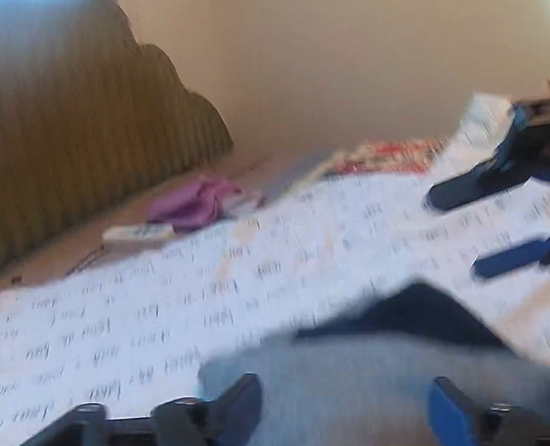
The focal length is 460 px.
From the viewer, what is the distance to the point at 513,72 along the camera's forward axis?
1.726 m

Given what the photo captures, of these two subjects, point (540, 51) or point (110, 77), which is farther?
point (540, 51)

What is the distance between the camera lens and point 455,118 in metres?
1.887

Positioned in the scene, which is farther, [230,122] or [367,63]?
[230,122]

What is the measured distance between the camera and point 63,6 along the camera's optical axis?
1244mm

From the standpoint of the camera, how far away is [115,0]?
5.085ft

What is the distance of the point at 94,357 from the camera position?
430mm

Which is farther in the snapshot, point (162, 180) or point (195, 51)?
point (195, 51)

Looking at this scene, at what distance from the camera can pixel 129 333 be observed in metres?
0.465

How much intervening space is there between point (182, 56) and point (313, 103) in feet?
2.149

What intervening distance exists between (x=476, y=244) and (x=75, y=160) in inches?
46.83

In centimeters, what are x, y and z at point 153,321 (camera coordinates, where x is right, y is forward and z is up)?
(-13.7, 48.2, -10.5)

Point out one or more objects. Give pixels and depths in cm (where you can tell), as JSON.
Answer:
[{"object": "white bedspread", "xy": [83, 331], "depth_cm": 48.9}, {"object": "small grey garment", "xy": [357, 374]}, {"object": "olive ribbed headboard", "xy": [22, 143], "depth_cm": 110.3}, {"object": "purple cloth", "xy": [192, 201], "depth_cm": 103.0}, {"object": "white remote", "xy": [137, 234], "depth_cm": 95.5}]

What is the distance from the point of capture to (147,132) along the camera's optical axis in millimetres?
1651

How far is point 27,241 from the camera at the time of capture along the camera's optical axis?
1108 mm

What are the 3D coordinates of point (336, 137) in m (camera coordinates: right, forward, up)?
(0.281, 2.123, 0.408)

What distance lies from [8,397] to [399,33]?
1995mm

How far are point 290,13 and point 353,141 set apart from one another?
2.334 feet
